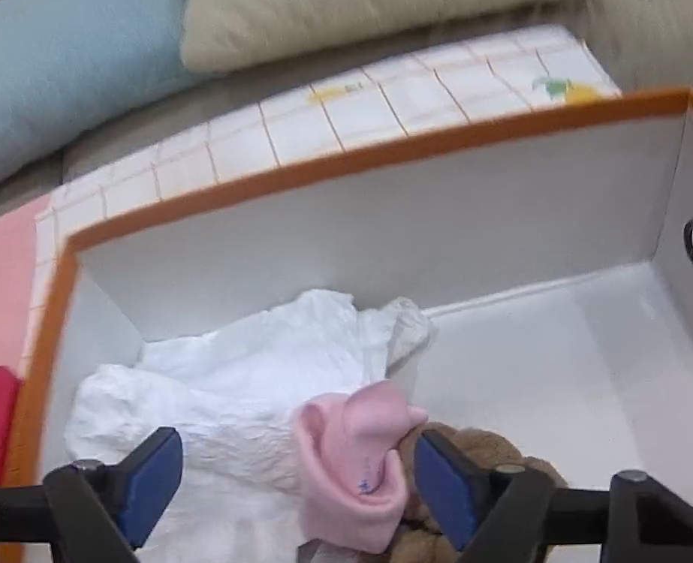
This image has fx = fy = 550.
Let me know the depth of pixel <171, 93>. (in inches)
20.9 inches

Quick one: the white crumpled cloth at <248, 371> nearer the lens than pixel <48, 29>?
yes

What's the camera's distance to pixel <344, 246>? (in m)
0.255 metres

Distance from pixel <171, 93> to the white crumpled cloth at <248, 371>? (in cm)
39.2 centimetres

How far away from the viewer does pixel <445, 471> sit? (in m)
0.110 metres

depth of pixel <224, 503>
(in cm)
23.2 centimetres

